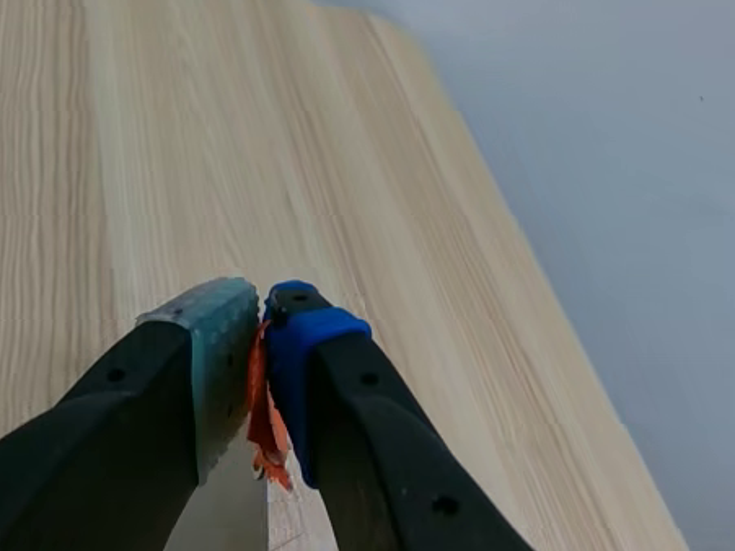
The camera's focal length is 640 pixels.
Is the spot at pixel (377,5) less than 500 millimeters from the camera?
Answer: No.
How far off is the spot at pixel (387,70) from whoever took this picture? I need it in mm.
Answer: Around 669 millimeters.
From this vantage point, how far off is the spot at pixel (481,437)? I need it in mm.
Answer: Around 434 millimeters.
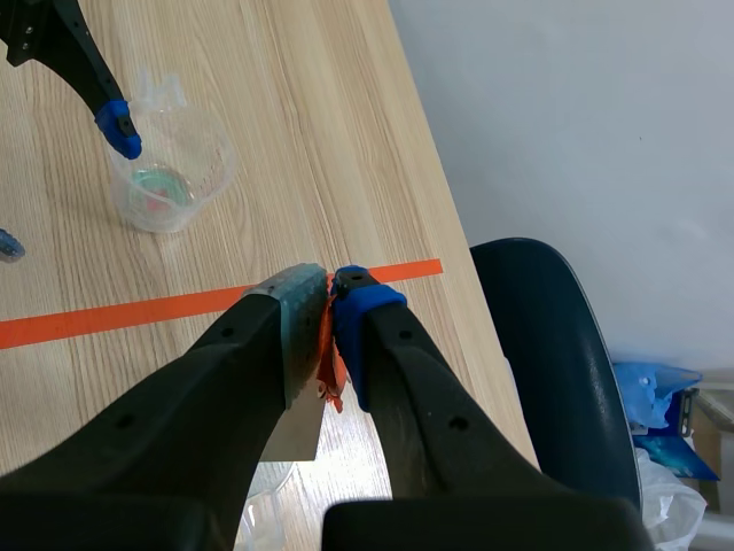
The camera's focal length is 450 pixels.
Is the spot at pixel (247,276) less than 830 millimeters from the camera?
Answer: Yes.
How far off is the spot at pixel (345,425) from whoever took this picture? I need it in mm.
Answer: Around 448 millimeters.
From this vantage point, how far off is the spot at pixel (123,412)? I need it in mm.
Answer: Around 64 millimeters.
